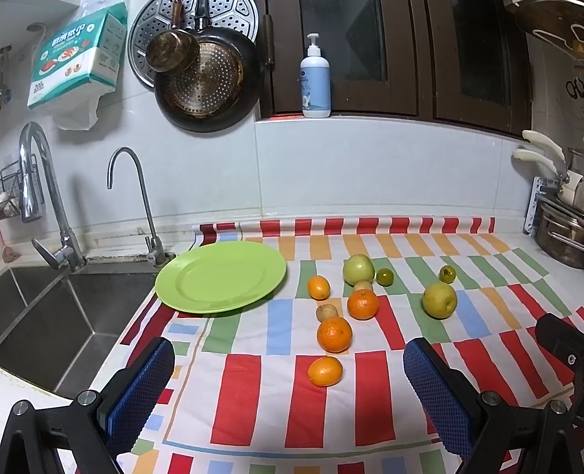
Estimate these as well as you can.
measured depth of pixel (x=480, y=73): 511 mm.
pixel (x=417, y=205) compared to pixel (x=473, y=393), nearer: Pixel (x=473, y=393).
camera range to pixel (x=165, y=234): 618 mm.
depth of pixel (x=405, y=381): 250 mm.
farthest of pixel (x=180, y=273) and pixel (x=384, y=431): Pixel (x=180, y=273).
